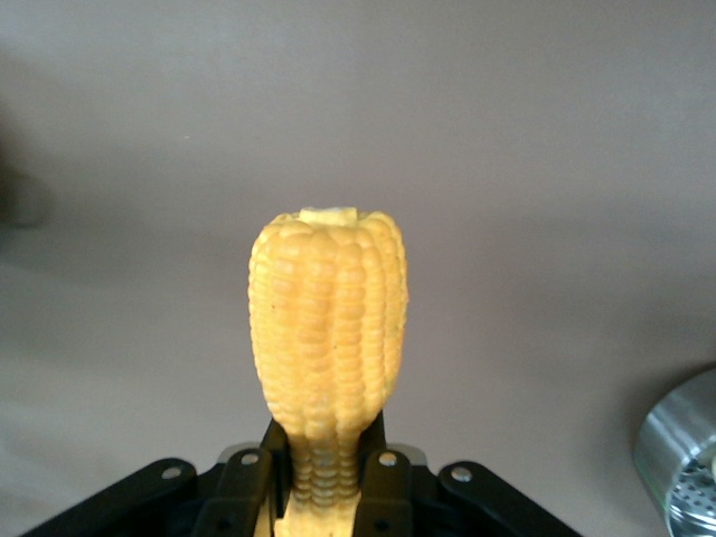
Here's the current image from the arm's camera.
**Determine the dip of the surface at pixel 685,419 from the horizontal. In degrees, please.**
86

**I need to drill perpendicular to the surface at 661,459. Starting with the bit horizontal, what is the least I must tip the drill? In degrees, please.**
5

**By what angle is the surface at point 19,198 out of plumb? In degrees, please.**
90

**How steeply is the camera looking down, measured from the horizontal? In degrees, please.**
68

